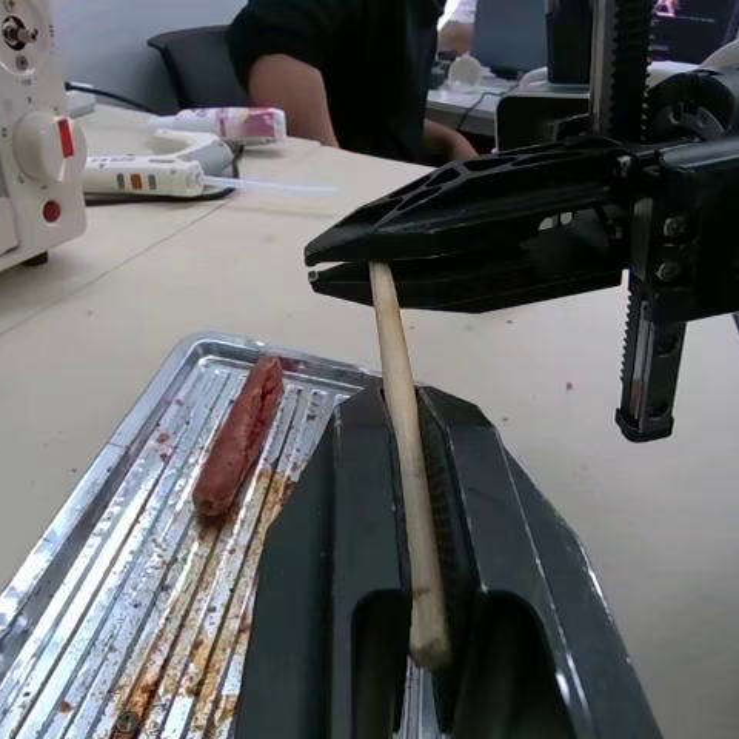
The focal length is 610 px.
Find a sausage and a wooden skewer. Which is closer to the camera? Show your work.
Sausage: at (236, 450), depth ≈ 24.9 cm
Wooden skewer: at (430, 631), depth ≈ 6.3 cm
Compare the depths: 6.3 < 24.9
Answer: wooden skewer
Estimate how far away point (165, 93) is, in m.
0.874
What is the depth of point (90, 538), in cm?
22.1
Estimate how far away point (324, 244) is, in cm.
13.6
